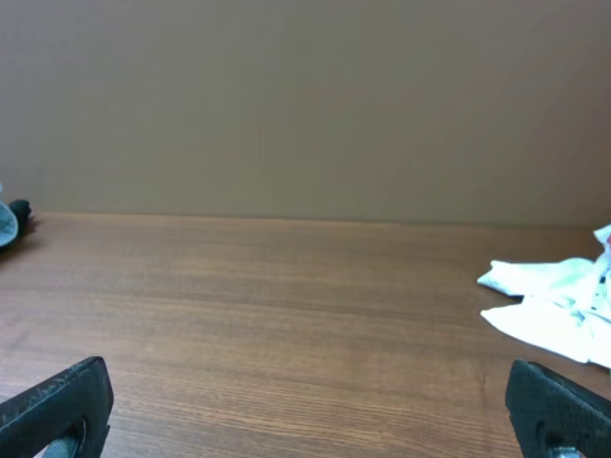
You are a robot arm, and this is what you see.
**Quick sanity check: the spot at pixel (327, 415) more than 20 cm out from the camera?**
yep

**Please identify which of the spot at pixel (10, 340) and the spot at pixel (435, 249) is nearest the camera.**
spot at pixel (10, 340)

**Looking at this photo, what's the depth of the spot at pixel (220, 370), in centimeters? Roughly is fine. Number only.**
36

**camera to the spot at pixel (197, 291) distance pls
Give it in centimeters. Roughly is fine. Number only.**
48

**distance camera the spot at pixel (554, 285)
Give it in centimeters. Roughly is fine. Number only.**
41

